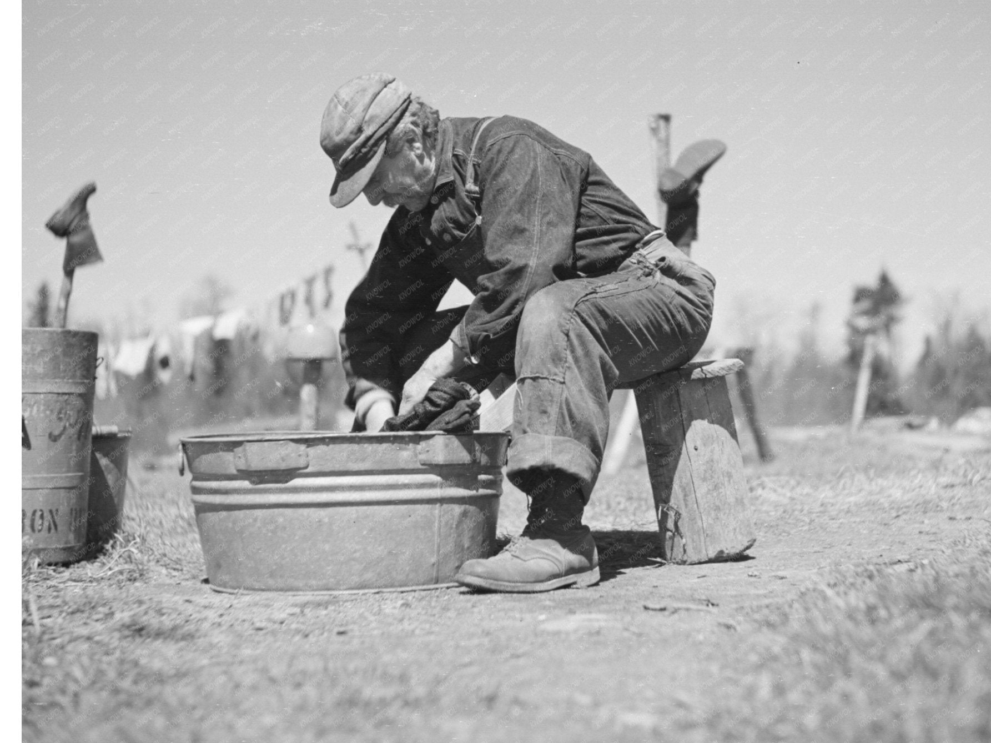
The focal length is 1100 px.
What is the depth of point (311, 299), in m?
9.109
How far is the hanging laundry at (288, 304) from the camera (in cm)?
934.4
